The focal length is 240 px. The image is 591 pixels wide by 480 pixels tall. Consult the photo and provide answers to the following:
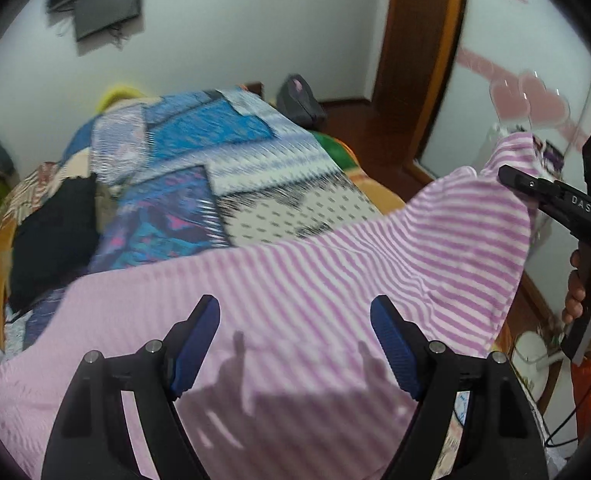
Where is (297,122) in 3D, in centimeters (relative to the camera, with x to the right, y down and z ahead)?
(1.3, -77.7, 144.3)

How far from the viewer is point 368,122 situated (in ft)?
5.68

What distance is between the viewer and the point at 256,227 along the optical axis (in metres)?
0.31

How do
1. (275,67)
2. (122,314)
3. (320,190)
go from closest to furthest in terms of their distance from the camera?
1. (122,314)
2. (320,190)
3. (275,67)

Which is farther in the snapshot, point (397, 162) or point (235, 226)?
point (397, 162)

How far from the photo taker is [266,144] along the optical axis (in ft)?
1.33

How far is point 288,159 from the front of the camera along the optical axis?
0.40 metres

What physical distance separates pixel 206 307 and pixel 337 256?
0.17m

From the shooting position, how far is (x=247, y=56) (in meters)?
1.19

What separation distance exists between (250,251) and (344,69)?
2089 millimetres

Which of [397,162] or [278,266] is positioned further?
[397,162]

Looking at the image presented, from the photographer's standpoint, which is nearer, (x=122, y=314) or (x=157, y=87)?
(x=122, y=314)

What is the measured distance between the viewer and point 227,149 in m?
0.37

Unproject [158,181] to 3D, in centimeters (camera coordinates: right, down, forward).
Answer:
(-20.4, -8.7, 30.5)

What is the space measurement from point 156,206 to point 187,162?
0.312 ft

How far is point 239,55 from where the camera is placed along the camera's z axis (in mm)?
1162

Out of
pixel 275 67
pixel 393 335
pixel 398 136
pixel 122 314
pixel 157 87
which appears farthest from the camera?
pixel 398 136

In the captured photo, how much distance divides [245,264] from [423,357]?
18.1 centimetres

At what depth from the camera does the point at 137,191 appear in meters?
0.29

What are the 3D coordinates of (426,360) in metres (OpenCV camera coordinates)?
(0.046, 0.042, 0.066)

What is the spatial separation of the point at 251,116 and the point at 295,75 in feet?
4.42

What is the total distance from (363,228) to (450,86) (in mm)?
1152

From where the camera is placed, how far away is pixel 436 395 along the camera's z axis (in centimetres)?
5.0
